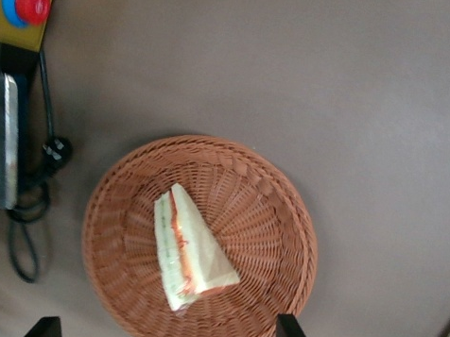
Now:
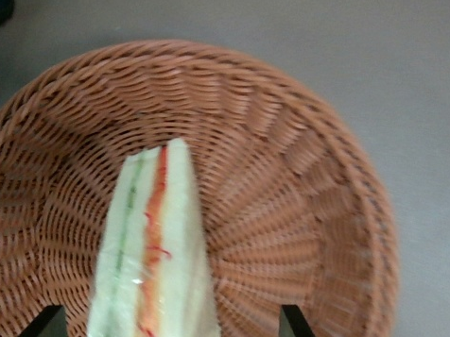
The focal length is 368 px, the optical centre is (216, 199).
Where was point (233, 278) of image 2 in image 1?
[232, 244]
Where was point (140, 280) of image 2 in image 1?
[178, 257]
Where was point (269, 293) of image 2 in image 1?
[255, 244]
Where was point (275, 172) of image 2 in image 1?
[233, 179]
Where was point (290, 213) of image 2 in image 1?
[249, 199]
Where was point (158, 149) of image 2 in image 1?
[168, 192]
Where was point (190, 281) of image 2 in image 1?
[202, 250]
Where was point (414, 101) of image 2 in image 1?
[291, 113]
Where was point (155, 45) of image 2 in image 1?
[146, 146]
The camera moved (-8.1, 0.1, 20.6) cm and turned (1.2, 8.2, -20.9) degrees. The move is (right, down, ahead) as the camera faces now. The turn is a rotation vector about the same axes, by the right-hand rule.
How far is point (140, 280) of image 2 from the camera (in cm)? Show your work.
In image 1: (178, 257)
Lens distortion: small
Corrected for the turn = (178, 257) rotated by (-1.2, -8.2, 20.9) degrees = (104, 239)
Disparity in y = 239 - 280 = -41 px
Pixels from centre = 239 - 199 = 40 px
Depth = (focal length * move down - pixels from centre * move ahead) / disparity = (368 * 0.1 - 40 * 20.6) / (-41) = (36.8 - 824) / (-41) = -787.2 / (-41) = 19.2 cm
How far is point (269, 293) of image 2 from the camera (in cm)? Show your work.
In image 1: (255, 244)
Lens distortion: small
Corrected for the turn = (255, 244) rotated by (-1.2, -8.2, 20.9) degrees = (183, 253)
Disparity in x = 183 - 269 = -86 px
Pixels from centre = 183 - 216 = -33 px
Depth = (focal length * move right - pixels from centre * move ahead) / disparity = (368 * (-8.1) - (-33) * 20.6) / (-86) = (-2980.8 - (-679.8)) / (-86) = -2301 / (-86) = 26.8 cm
